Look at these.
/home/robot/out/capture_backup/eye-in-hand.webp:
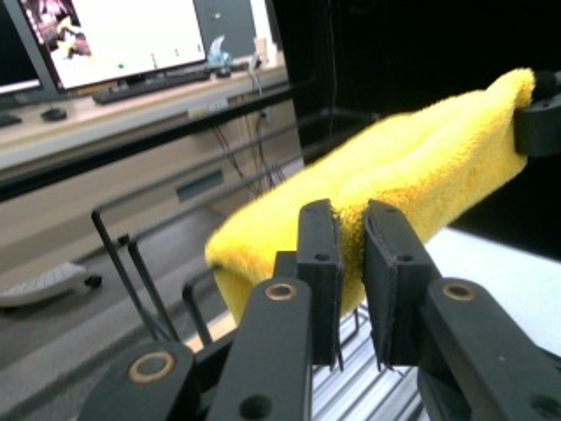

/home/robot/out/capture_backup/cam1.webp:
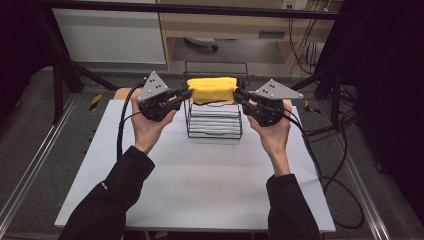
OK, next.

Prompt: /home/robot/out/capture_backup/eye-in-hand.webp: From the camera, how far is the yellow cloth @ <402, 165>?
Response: Depth: 0.13 m.

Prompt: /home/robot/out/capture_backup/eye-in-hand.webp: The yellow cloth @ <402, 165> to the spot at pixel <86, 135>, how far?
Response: The distance is about 1.26 m.

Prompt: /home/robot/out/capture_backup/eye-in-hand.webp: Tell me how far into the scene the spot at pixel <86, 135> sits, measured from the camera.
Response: Depth: 1.20 m.

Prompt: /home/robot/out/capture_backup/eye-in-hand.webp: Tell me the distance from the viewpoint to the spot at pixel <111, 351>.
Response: Depth: 1.36 m.

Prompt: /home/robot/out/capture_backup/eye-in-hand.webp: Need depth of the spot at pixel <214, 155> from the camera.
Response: About 1.55 m from the camera.

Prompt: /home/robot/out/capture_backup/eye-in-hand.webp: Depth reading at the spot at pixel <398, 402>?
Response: Close to 0.36 m.

